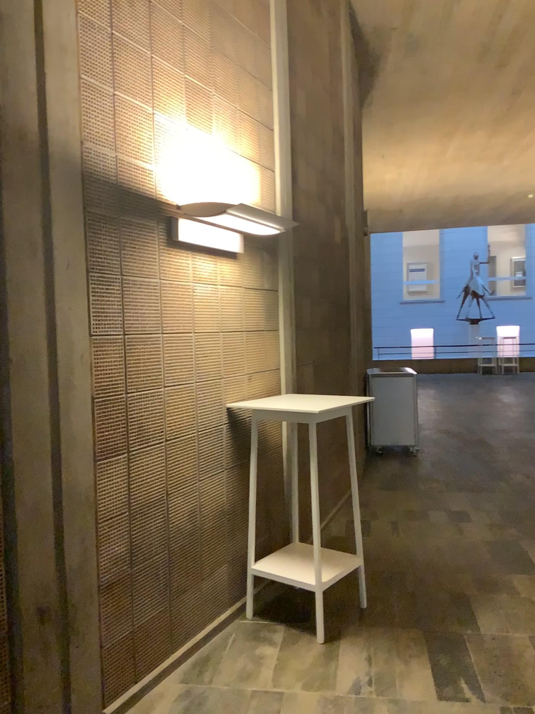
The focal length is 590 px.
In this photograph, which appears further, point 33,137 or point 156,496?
point 156,496

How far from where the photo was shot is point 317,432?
3.19 metres

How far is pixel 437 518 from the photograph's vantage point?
4742 millimetres

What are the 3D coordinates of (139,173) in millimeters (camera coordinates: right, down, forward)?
(-564, -782, 2623)

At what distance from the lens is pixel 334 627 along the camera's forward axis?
308 cm

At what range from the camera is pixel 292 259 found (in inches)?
168

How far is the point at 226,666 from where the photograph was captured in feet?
9.09

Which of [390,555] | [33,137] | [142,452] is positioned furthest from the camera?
[390,555]

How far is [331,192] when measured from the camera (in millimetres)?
4844

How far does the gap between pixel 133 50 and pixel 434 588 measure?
3285 millimetres

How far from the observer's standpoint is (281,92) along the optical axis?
394cm

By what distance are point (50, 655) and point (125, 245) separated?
5.31 feet

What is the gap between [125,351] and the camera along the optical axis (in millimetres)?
2543

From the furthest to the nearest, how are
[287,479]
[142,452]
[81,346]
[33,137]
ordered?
[287,479] > [142,452] > [81,346] > [33,137]

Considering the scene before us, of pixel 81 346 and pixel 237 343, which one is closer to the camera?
pixel 81 346

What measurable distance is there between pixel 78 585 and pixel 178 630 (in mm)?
793

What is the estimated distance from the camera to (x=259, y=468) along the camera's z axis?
11.9ft

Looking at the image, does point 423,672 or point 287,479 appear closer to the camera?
point 423,672

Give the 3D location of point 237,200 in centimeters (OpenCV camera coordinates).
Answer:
(-17, -86, 342)

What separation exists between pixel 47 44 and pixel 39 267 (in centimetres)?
81

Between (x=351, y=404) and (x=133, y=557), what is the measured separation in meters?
1.41

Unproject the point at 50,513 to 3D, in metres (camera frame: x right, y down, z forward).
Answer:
(-0.79, 0.60, 2.15)

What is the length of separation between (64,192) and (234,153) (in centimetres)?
141
